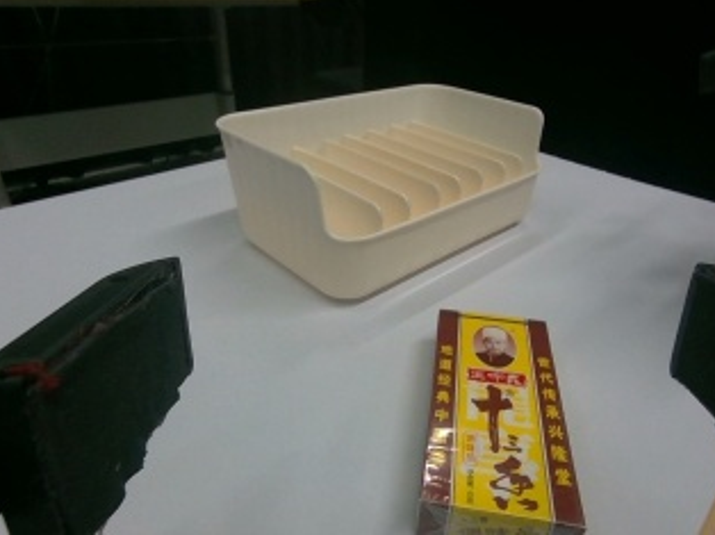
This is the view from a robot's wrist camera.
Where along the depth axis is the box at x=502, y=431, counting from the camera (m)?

Around 0.205 meters.

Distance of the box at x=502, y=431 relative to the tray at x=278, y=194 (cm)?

Around 18.6 centimeters.

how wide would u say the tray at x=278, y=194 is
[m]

Around 0.236 meters.

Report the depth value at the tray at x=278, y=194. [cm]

Around 30.2 centimeters.

